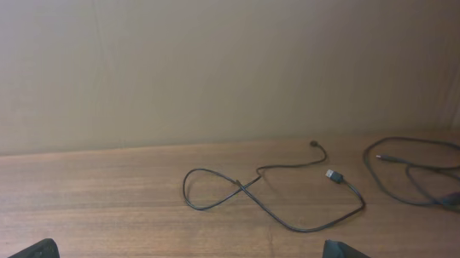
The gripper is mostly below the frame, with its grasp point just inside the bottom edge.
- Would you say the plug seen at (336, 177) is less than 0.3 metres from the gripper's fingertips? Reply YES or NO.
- NO
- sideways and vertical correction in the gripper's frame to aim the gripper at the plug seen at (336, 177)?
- right by 0.228 metres / down by 0.151 metres
